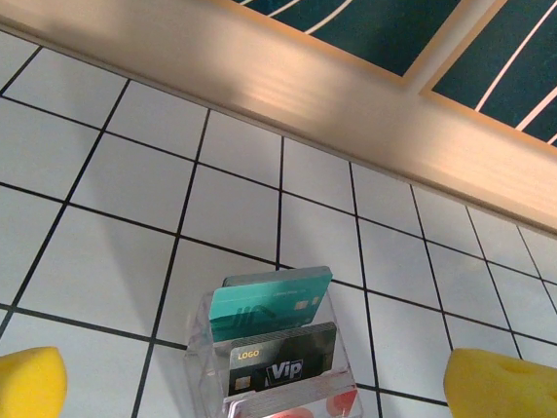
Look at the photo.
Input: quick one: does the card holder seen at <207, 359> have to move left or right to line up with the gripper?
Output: Right
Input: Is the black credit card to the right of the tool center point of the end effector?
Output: Yep
